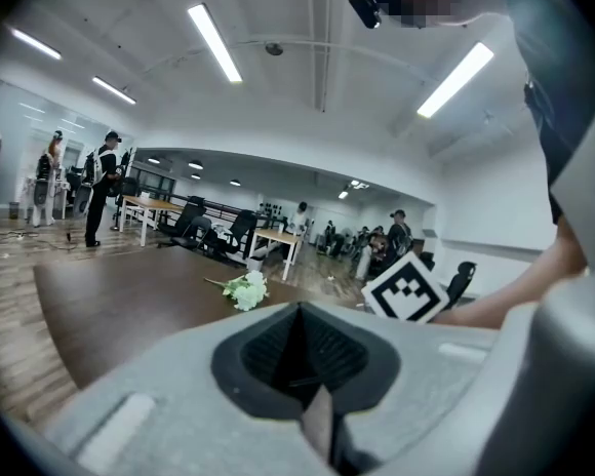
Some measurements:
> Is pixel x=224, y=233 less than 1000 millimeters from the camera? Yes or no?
no
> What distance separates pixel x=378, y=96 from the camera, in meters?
1.908
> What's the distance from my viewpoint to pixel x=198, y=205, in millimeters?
2863
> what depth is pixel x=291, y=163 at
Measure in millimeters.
2805
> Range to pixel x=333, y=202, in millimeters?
4951
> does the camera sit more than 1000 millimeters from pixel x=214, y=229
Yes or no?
yes
